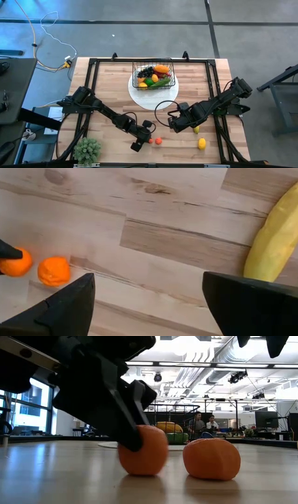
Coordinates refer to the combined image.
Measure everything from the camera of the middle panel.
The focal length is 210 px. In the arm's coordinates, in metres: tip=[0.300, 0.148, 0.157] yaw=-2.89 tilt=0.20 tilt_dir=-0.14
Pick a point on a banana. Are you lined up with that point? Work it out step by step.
Banana: at (282, 225)
Spot straight below the gripper: (163, 223)
Gap right in the picture ≈ 0.125 m
Gap up in the picture ≈ 0.006 m
Picture right, in the arm's axes = (cos(yaw), sin(yaw)) = (cos(-2.89), sin(-2.89)) = (-0.969, -0.249)
Picture up, in the arm's axes = (-sin(yaw), cos(yaw)) = (0.249, -0.969)
Move = gap right × picture right + gap up × picture up = 0.125 × (-0.969, -0.249) + 0.006 × (0.249, -0.969) = (-0.120, -0.037) m
New position = tip + move = (0.300, 0.148) + (-0.120, -0.037) = (0.180, 0.111) m
Distance to move = √((-0.120)² + (-0.037)²) = 0.126 m
Lined up (within 0.02 m)? 0.126 ≥ 0.02, so no
